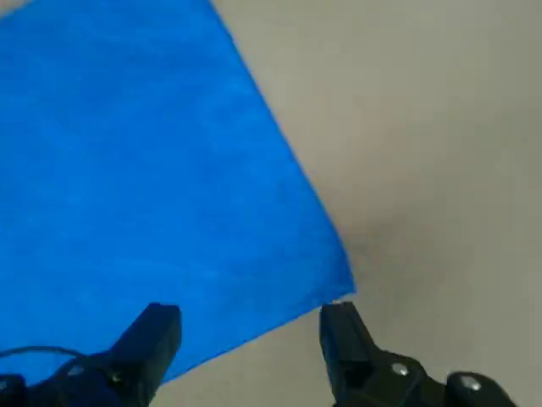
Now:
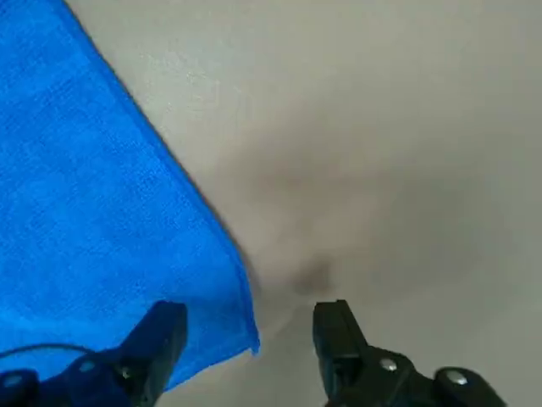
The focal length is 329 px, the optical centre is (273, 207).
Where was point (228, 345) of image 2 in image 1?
[328, 297]
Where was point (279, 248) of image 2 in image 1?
[363, 243]
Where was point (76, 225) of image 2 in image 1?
[254, 223]
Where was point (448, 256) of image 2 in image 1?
[454, 253]
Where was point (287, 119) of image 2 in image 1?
[375, 175]
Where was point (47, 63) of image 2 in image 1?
[255, 138]
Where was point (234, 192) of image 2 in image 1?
[342, 211]
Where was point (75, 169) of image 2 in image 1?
[259, 193]
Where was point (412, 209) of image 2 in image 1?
[436, 226]
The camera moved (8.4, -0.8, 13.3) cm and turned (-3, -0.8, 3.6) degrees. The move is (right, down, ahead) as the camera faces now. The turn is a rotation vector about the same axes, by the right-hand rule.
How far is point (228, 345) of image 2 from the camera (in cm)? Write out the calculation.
In image 1: (328, 297)
Lens distortion: small
Without the rotation = (328, 297) rotated by (3, 0.8, -3.6) degrees = (337, 275)
Shift in x = 337 - 228 = 109 px
Pixels from centre = 337 - 273 = 64 px
Depth = (focal length * move right - pixels from centre * move ahead) / shift = (329 * 8.4 - 64 * 13.3) / 109 = (2763.6 - 851.2) / 109 = 1912.4 / 109 = 17.5 cm
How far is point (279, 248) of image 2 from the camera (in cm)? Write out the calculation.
In image 1: (363, 243)
Lens distortion: small
Without the rotation = (363, 243) rotated by (3, 0.8, -3.6) degrees = (369, 220)
Shift in x = 369 - 279 = 90 px
Pixels from centre = 369 - 273 = 96 px
Depth = (focal length * move right - pixels from centre * move ahead) / shift = (329 * 8.4 - 96 * 13.3) / 90 = (2763.6 - 1276.8) / 90 = 1486.8 / 90 = 16.5 cm
